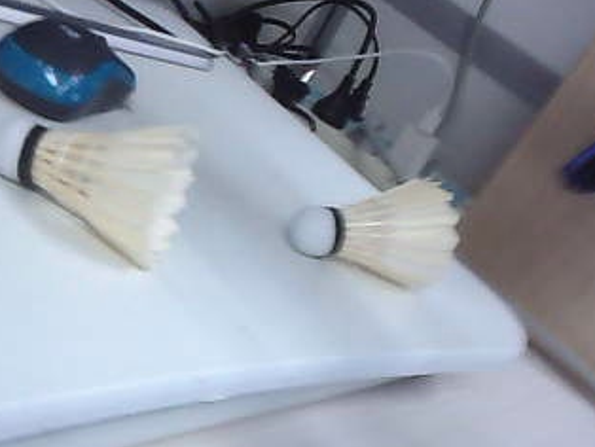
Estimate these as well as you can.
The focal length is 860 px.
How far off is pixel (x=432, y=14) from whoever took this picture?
90.9 cm
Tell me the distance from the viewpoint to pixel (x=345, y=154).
79.1 cm
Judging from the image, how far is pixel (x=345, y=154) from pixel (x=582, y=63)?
20.9 cm
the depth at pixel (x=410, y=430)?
49.1 cm
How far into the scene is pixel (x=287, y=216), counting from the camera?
49.9 cm
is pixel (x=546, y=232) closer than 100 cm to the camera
yes
